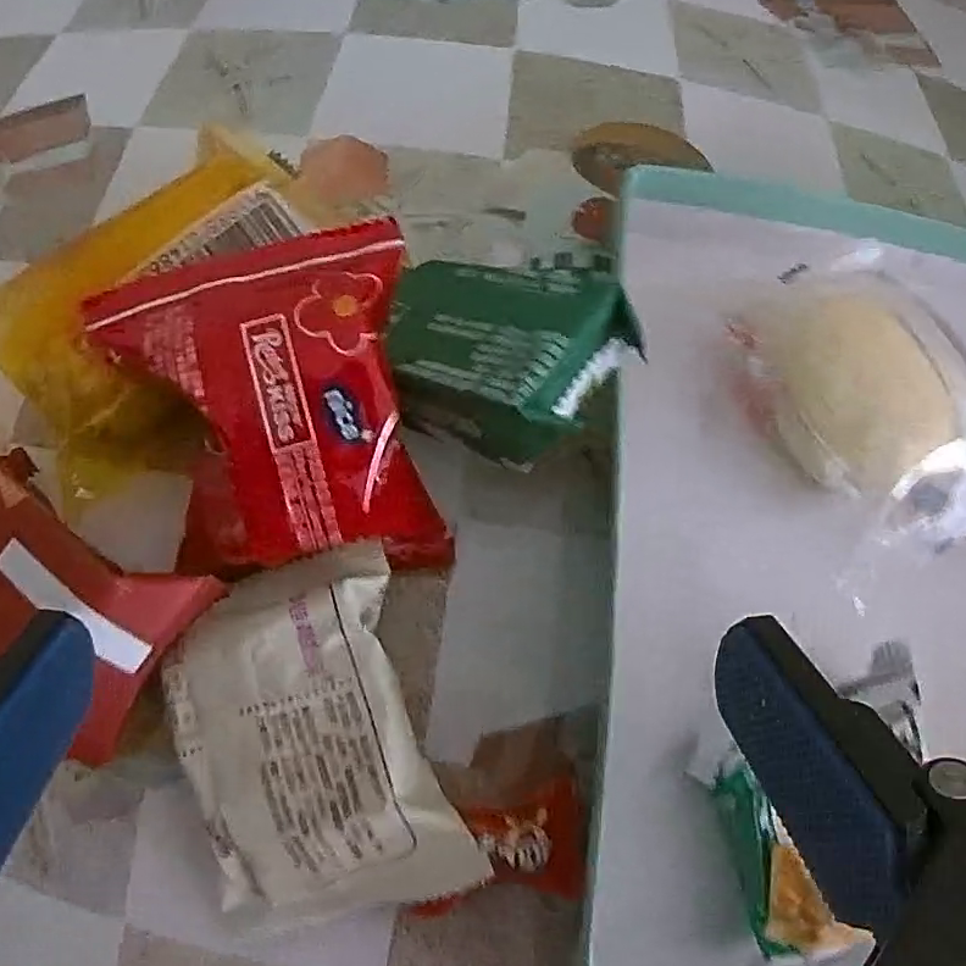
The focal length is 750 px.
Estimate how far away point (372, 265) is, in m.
0.162
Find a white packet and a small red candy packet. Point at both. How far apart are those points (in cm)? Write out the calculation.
White packet: at (327, 811), depth ≈ 14.2 cm
Small red candy packet: at (273, 338), depth ≈ 15.4 cm
Difference across the image ≈ 10.1 cm
Depth difference = 15.4 − 14.2 = 1.2 cm
Distance = √(difference across the image² + depth difference²) = √(10.1² + 1.2²) = 10.2 cm
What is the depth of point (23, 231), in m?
0.234
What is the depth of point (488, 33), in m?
0.271
